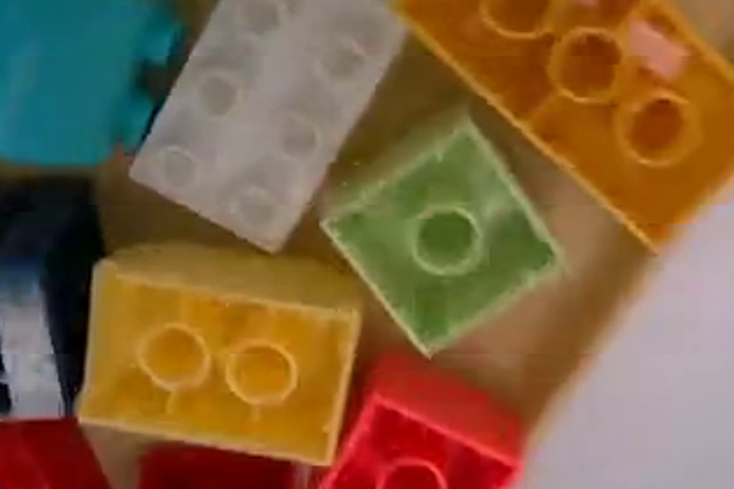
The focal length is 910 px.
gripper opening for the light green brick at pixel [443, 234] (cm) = 3
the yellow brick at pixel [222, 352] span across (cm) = 5
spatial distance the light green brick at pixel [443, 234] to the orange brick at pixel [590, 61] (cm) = 4
